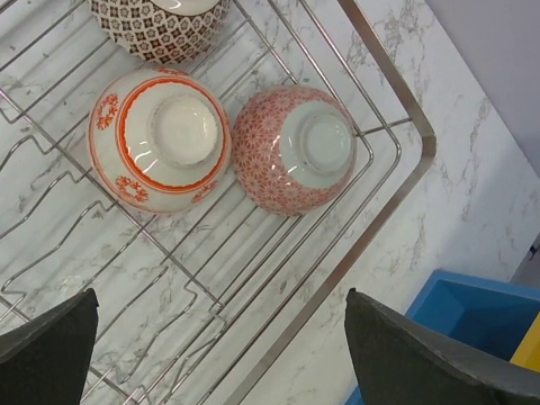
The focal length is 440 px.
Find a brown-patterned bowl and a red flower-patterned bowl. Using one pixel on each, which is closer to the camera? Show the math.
Brown-patterned bowl: pixel (165, 16), depth: about 30.0 cm
Red flower-patterned bowl: pixel (293, 134), depth: about 33.9 cm
Comparison: 30.0 < 33.9
Answer: brown-patterned bowl
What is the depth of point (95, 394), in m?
0.378
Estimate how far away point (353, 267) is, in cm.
47.4
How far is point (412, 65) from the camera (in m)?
0.477
